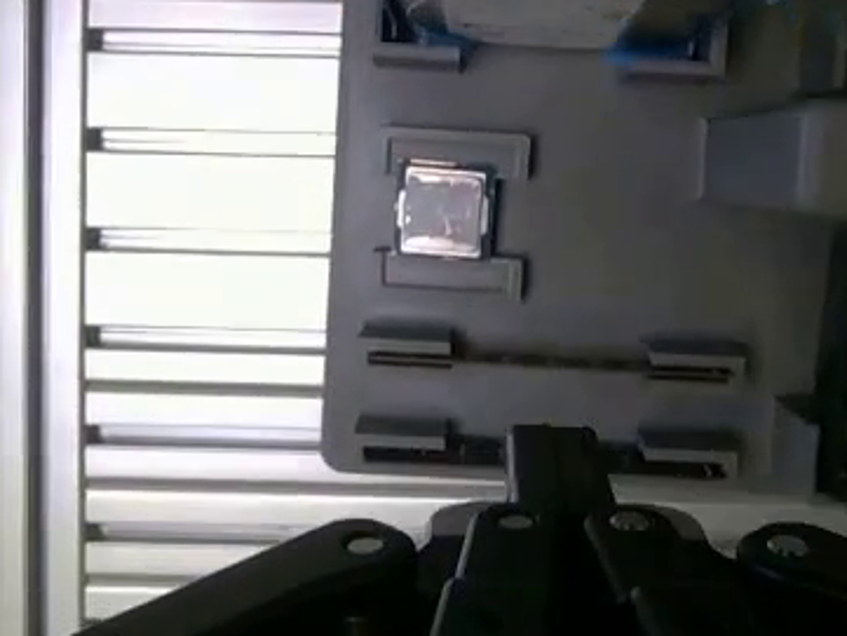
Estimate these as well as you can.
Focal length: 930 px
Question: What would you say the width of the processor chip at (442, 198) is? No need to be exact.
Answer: 0.04m

